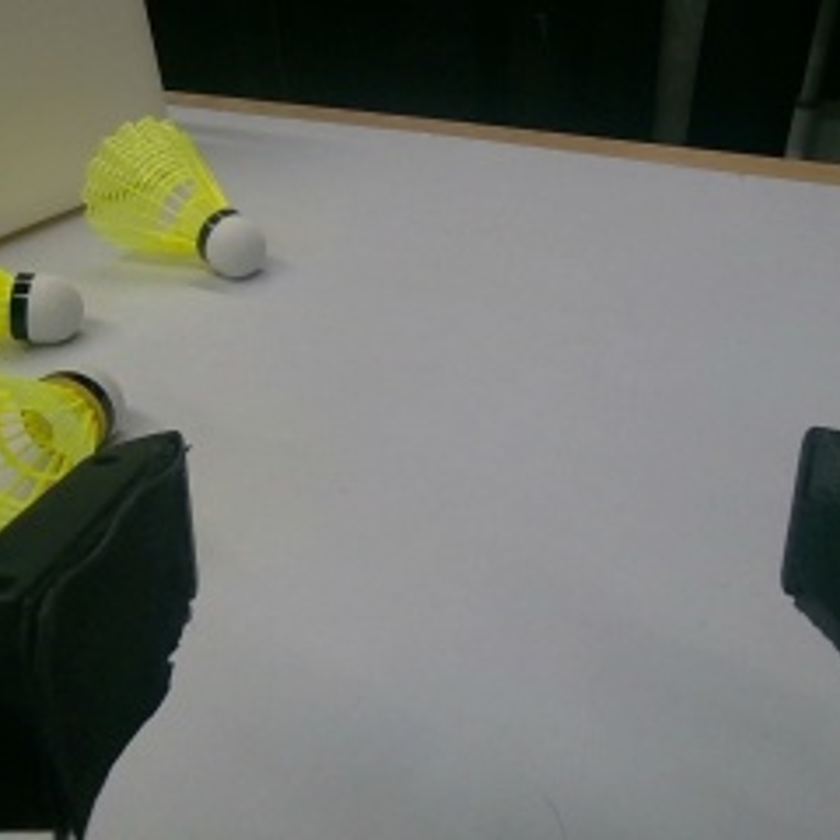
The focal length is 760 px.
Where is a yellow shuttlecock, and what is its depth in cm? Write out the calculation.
Location: (162, 211)
Endpoints: (123, 248), (216, 179)
Apparent span = √((216 − 123)² + (248 − 179)²) = 116 px
True span ≈ 5.5 cm
Distance from the camera = focal length × true span / apparent span = 760 × 5.5 / 116 = 36.0 cm
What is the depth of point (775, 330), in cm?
28.2
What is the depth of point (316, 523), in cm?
21.0
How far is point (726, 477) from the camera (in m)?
0.217
